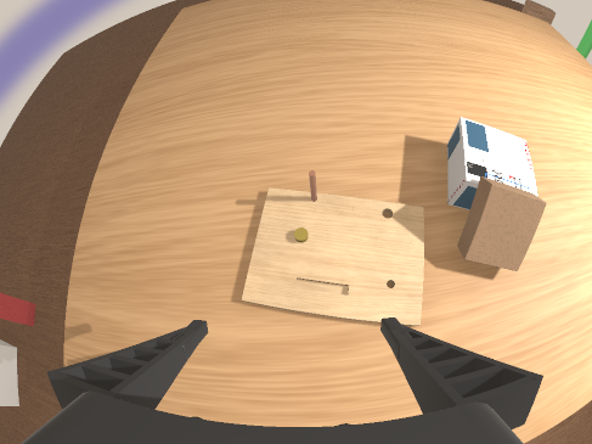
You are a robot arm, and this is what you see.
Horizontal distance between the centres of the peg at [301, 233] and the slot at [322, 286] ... 6 centimeters
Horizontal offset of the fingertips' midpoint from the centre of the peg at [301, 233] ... 10 centimeters
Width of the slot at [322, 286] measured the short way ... 1 centimeter
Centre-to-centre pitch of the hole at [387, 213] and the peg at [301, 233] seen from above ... 10 centimeters
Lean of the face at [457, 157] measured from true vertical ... 0°
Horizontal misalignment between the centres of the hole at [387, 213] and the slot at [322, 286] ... 11 centimeters
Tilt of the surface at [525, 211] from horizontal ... 47°
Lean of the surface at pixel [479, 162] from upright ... 90°
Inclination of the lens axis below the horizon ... 65°
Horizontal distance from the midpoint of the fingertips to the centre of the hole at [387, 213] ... 16 centimeters
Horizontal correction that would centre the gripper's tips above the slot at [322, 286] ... 5 centimeters
